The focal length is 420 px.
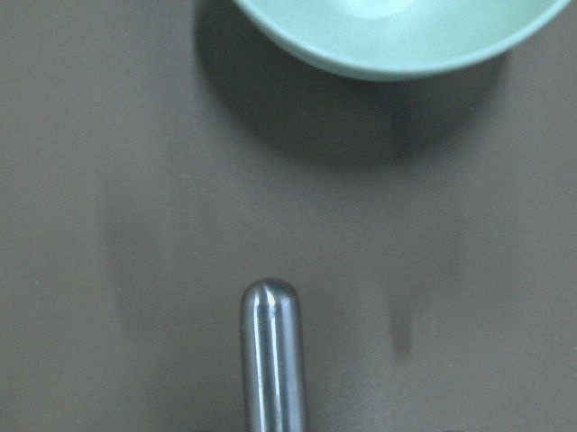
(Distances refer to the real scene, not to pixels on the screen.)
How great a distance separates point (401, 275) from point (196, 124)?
0.110 m

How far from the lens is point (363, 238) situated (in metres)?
0.181

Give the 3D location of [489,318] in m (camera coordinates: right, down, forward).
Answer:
(0.087, 0.045, 0.182)

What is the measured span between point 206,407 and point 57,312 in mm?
76

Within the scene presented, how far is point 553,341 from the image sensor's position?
182 millimetres

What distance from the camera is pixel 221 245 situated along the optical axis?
180 mm

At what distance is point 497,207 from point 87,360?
0.624 feet

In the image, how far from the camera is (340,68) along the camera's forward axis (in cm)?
13.0

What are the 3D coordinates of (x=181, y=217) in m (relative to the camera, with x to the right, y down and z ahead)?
(-0.047, 0.001, 0.180)

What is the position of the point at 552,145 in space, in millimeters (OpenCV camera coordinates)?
(114, -30, 180)

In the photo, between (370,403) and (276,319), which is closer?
(276,319)

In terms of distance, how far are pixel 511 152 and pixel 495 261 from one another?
4.8 cm

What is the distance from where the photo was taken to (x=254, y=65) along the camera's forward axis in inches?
7.03

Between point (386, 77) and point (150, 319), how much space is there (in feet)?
0.446

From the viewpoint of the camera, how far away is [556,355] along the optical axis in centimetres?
18.3

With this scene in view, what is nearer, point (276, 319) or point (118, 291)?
point (276, 319)

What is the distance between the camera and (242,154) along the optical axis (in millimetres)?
179

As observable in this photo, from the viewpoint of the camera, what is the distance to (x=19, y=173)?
179 mm

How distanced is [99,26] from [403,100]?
0.134 metres

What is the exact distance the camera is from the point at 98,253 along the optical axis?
180 millimetres
